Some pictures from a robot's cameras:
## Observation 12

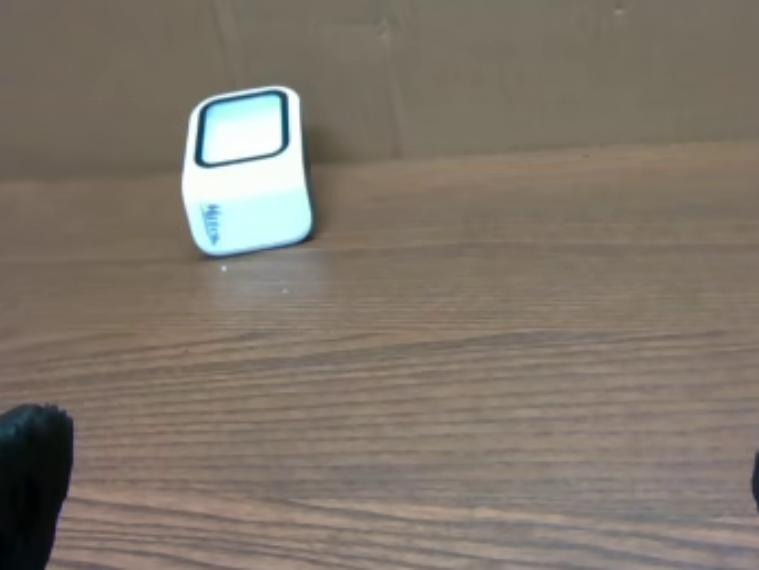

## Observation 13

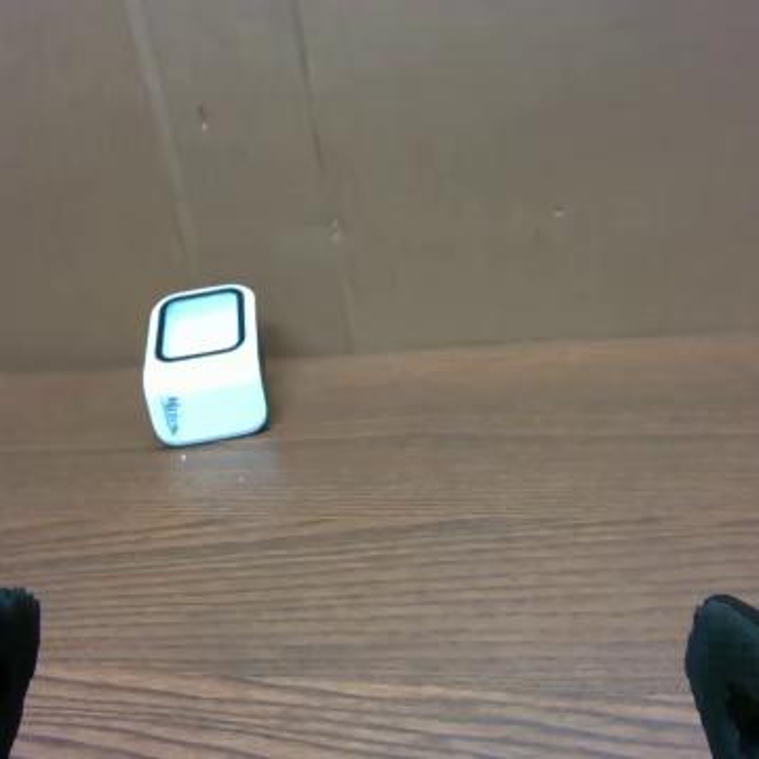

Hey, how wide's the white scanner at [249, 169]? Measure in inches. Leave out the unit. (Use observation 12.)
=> 3.7
